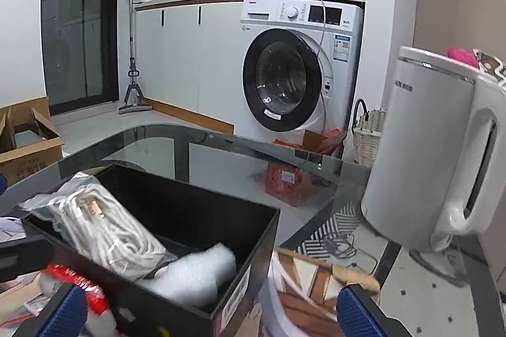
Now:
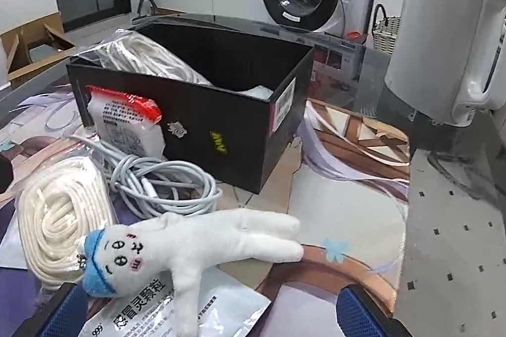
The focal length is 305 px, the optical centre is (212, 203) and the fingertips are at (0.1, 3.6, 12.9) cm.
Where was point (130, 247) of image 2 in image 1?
out of view
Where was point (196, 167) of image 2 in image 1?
out of view
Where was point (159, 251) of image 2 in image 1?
out of view
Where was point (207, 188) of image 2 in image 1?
out of view
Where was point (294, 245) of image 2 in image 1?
out of view
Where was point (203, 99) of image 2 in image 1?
[148, 301]
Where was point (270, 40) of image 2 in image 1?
[232, 202]
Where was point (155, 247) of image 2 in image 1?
out of view
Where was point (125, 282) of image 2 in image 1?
out of view
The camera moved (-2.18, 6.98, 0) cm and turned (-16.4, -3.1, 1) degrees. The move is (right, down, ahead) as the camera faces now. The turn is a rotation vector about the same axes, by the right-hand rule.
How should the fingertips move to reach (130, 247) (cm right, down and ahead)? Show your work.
In image 1: out of view, so can't triangulate
Estimated depth ≈ 14.7 cm
Right of the camera ≈ -4.1 cm
Down from the camera ≈ 2.2 cm
Offset = (right, down, depth) − fingertips = (-4.1, 2.2, 14.7) − (0.1, 3.6, 12.9) = (-4.2, -1.4, 1.8) cm
Would closing now pinch that exact spot? no
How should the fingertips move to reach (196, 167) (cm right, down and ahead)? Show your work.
In image 1: out of view, so can't triangulate
Estimated depth ≈ 18.0 cm
Right of the camera = (x − centre x) × depth / focal length = (196 − 212) × 18.0 / 305 = -0.9 cm
Down from the camera = (y − centre y) × depth / focal length = (167 − 203) × 18.0 / 305 = -2.1 cm
Offset = (right, down, depth) − fingertips = (-0.9, -2.1, 18.0) − (0.1, 3.6, 12.9) = (-1.0, -5.7, 5.1) cm
Would closing now pinch that exact spot? no
